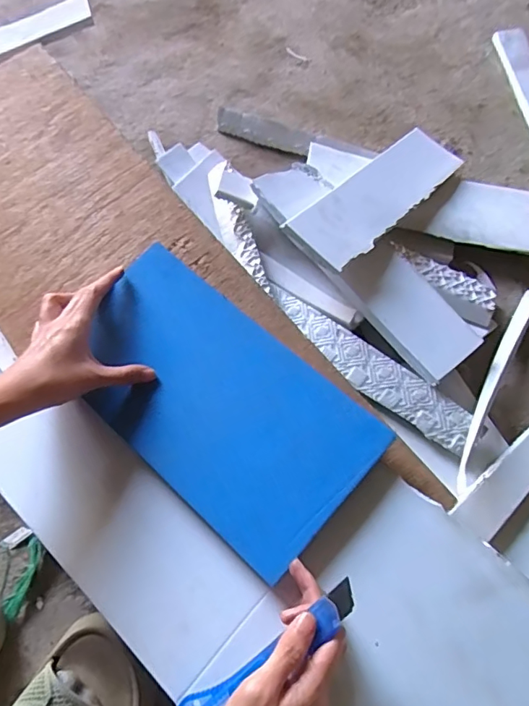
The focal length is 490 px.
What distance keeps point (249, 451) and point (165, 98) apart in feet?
1.826

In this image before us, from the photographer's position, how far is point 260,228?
55.4cm

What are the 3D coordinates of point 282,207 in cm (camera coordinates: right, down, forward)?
(1.9, -15.5, 52.7)

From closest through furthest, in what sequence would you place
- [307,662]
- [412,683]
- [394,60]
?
1. [307,662]
2. [412,683]
3. [394,60]

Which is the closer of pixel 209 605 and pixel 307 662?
pixel 307 662

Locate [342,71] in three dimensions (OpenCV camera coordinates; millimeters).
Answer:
(114, -408, 717)

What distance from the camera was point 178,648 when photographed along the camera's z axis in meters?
0.365

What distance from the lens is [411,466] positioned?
41.8cm

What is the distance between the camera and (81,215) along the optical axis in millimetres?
527

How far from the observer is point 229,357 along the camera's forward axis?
1.418 ft

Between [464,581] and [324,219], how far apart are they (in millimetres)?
348

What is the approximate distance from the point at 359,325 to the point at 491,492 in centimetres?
20.1

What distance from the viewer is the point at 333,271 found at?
48.0 centimetres

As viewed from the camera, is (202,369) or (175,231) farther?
(175,231)

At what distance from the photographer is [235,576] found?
1.259 feet

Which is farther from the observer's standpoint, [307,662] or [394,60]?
[394,60]

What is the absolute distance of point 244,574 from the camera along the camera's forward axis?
0.384 meters

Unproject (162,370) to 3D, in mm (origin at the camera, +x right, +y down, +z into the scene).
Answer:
(-88, 15, 429)

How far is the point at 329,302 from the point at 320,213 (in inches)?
3.62

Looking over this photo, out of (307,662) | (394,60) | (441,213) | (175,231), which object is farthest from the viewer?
(394,60)

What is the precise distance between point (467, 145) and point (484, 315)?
27.1 centimetres

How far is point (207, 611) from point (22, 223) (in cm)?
42.7

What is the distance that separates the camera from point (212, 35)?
2.517ft
